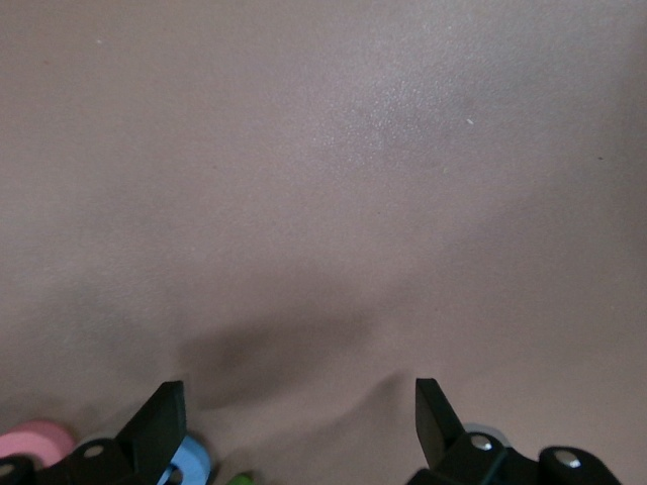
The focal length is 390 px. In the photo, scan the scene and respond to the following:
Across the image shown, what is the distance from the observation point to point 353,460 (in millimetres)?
165

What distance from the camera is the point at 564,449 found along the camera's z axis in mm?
97

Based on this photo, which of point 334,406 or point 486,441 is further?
point 334,406

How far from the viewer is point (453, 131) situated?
160 millimetres

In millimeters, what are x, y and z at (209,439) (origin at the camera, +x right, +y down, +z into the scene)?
(-48, 80, 160)

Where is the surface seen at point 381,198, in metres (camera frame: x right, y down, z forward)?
(0.023, -0.019, 0.159)

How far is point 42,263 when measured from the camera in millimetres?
151

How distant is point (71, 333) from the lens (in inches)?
6.03

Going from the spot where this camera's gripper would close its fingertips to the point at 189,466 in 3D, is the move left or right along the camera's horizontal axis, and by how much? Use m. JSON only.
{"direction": "left", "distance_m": 0.042}

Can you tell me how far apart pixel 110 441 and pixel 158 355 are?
50 mm

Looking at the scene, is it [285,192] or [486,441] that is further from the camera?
[285,192]

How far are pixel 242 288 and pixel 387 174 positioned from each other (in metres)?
0.075

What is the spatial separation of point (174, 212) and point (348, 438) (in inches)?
4.62

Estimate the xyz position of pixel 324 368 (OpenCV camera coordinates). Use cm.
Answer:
(-0.1, 5.1, 16.2)

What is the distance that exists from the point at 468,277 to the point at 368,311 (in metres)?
0.045

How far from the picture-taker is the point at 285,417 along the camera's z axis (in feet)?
0.531

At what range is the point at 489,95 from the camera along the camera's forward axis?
0.160 meters

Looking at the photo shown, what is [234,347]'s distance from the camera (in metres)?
0.158

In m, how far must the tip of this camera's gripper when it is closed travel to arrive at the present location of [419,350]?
0.052

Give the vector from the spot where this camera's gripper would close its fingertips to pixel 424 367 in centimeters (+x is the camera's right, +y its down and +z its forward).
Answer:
(5.2, -0.8, 0.1)

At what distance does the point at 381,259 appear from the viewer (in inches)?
6.33

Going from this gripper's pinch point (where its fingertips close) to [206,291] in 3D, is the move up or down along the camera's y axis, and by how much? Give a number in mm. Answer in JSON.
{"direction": "up", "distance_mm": 41}

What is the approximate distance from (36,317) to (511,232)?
0.195m

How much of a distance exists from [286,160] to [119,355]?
10.2cm
